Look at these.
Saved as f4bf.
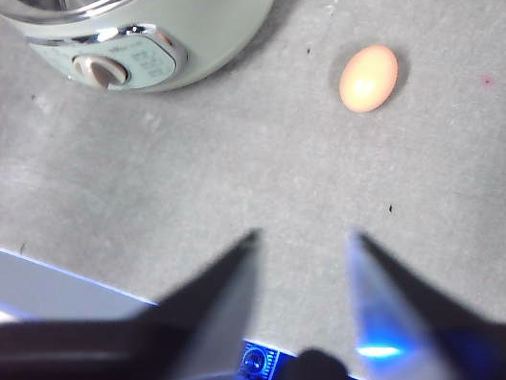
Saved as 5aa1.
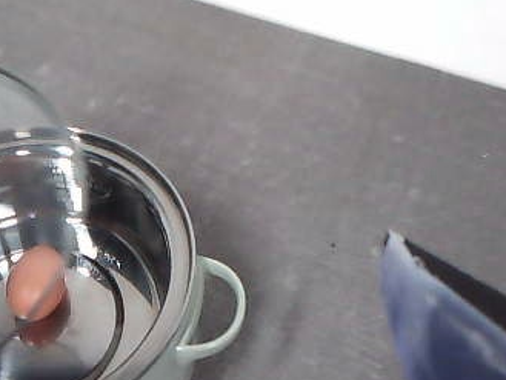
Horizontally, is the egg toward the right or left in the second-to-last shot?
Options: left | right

right

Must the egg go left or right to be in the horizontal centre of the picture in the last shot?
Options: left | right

right

